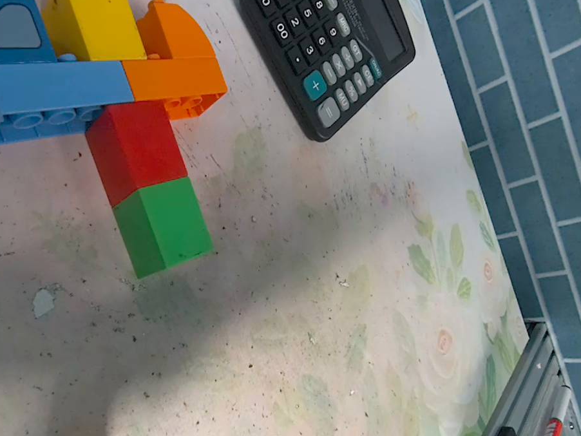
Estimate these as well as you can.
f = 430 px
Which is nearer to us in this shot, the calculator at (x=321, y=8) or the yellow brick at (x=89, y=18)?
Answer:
The yellow brick
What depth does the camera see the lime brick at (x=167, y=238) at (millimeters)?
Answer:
210 millimeters
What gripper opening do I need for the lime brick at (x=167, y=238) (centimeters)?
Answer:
4.3 centimeters
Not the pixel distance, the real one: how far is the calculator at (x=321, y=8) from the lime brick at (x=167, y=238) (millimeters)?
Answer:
241 millimeters
